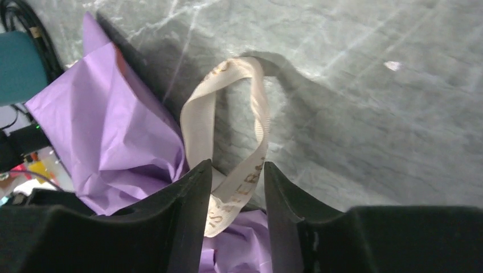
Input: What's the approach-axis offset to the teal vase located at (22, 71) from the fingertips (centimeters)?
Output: 20.4
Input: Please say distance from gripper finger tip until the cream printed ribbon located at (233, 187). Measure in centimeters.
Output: 1.3
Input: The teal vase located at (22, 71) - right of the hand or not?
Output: no
